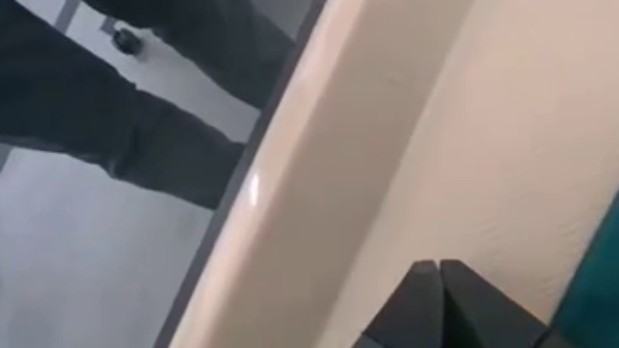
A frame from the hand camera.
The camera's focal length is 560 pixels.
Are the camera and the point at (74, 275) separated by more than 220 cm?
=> no
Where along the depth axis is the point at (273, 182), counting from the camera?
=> about 11.1 cm
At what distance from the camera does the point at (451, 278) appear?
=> about 9.3 cm
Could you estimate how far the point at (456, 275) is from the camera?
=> about 9.4 cm
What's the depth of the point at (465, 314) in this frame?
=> about 8.0 cm
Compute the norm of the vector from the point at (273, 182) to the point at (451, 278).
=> about 3.9 cm
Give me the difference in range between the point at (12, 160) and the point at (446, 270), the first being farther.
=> about 149.5 cm
